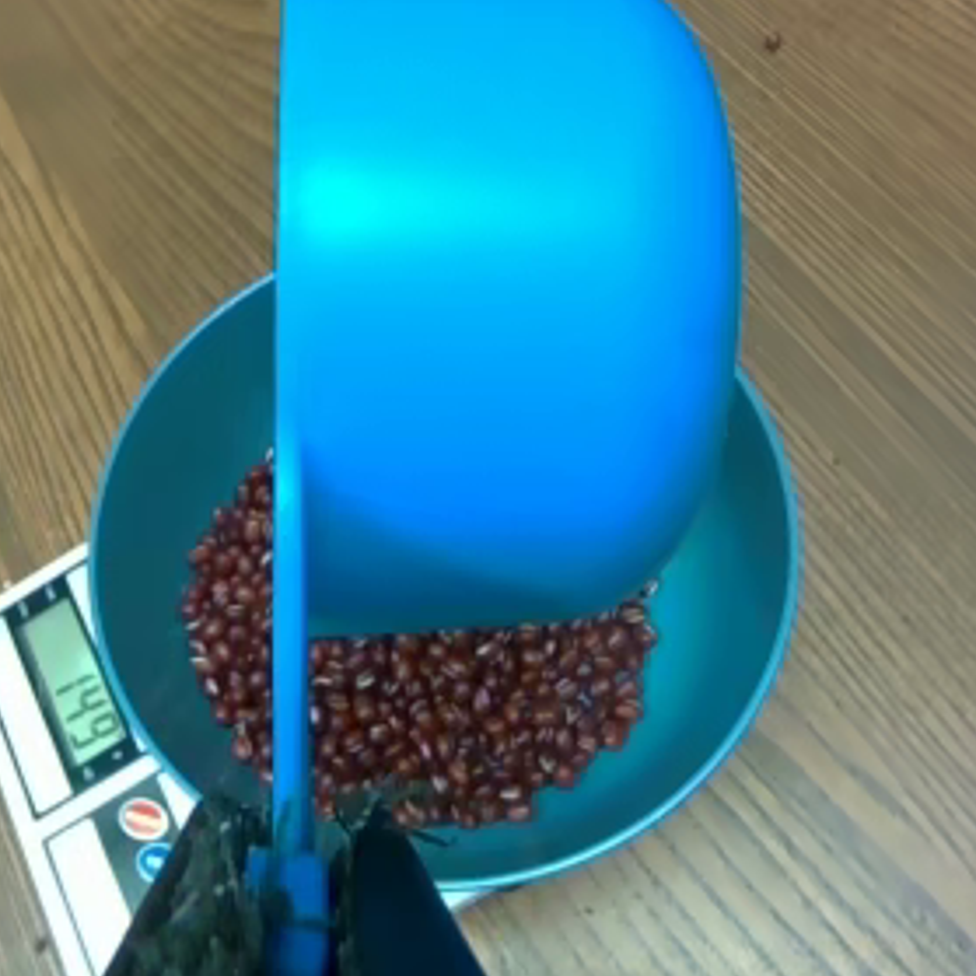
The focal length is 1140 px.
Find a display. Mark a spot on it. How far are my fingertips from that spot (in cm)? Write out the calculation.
Where the fingertips would meet: pixel (323, 862), depth ≈ 9.5 cm
Display: pixel (61, 645), depth ≈ 36.2 cm
Ahead = object depth - fingertip depth = 36.2 - 9.5 = 26.7 cm
Right of the fingertips ≈ -8.4 cm
Down from the fingertips ≈ 2.9 cm
Total distance = √(ahead² + right² + down²) = √(26.7² + (-8.4)² + 2.9²) = 28.1 cm
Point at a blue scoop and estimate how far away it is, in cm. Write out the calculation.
Location: (512, 204)
Opposite edges: (278, 421), (722, 427)
Size in pixels = √((722 - 278)² + (427 - 421)²) = 444 px
Actual size ≈ 4.1 cm
Depth = focal length · actual size / size in pixels = 1140 · 4.1 / 444 = 10.5 cm
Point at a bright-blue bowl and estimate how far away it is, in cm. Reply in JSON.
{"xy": [201, 428], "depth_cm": 31.9}
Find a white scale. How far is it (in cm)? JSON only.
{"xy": [99, 806], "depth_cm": 33.8}
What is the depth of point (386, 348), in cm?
9.6
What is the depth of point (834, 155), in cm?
42.1
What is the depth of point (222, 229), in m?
0.450
